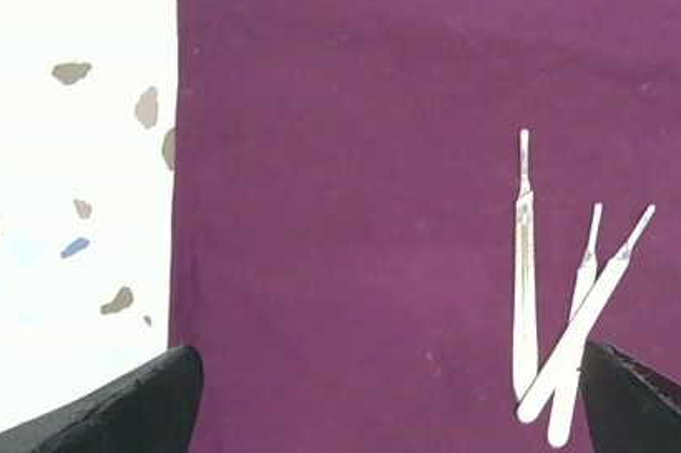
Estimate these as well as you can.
gripper axis vs the dark maroon cloth wrap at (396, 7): inside 5 centimeters? Yes.
What distance along the pointing axis separates the jaws from the dark maroon cloth wrap? I need it in centimeters. No need to be exact. Digits only. 21
